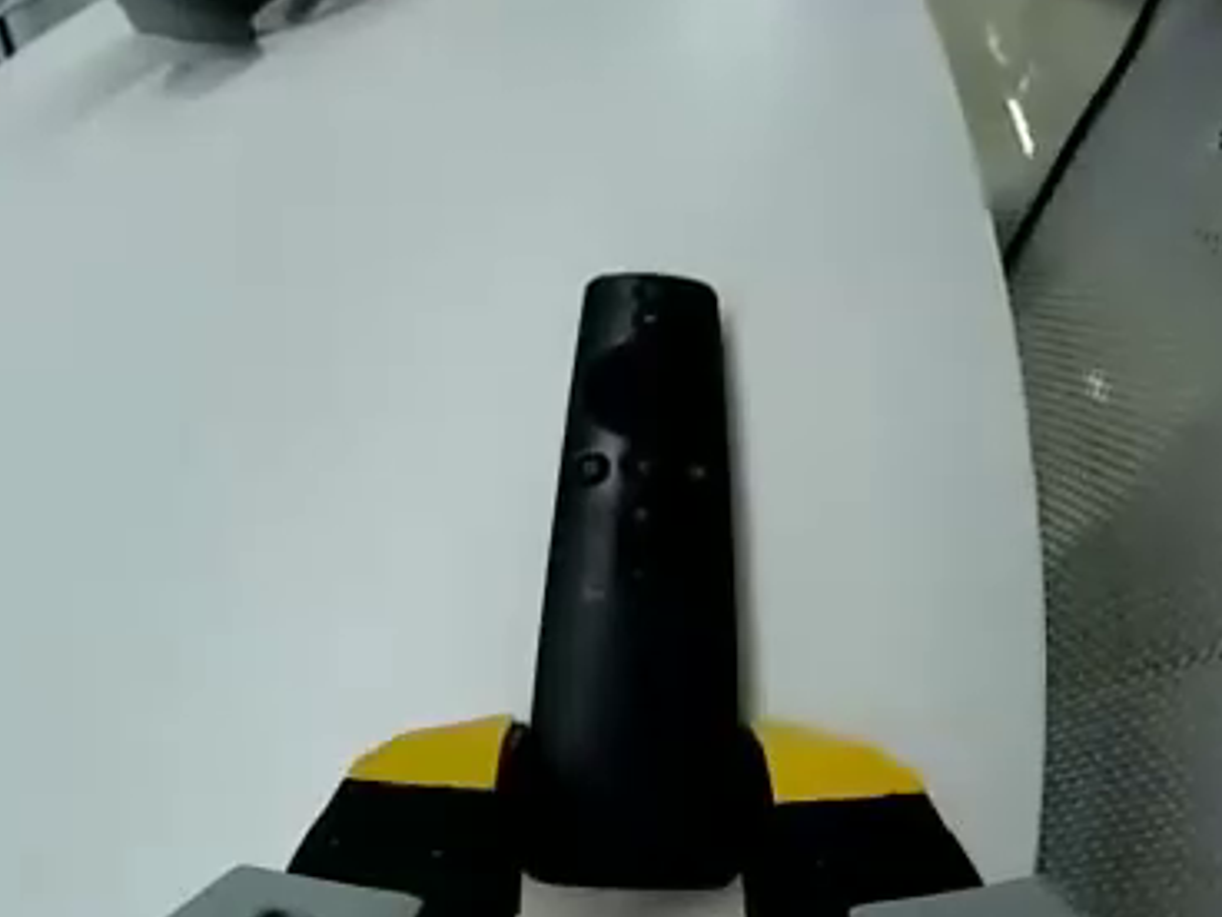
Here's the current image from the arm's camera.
Is the long black remote control's width bigger than 6.5 cm?

no

depth of the long black remote control

10.0 cm

